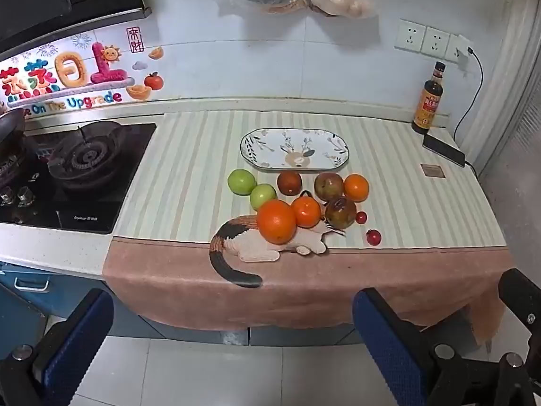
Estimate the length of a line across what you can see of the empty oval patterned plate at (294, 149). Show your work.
Actual span ≈ 28.2 cm
Edge pixels: (239, 148), (348, 151)
Apparent span = √((348 - 239)² + (151 - 148)²) = 109 px
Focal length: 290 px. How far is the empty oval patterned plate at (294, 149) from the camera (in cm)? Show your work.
Distance = focal length · actual span / apparent span = 290 · 28.2 / 109 = 75.0 cm
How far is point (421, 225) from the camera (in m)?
0.566
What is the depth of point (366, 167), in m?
0.689
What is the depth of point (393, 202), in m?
0.613
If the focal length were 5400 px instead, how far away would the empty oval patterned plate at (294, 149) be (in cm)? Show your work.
Distance = focal length · actual span / apparent span = 5400 · 28.2 / 109 = 1397.1 cm
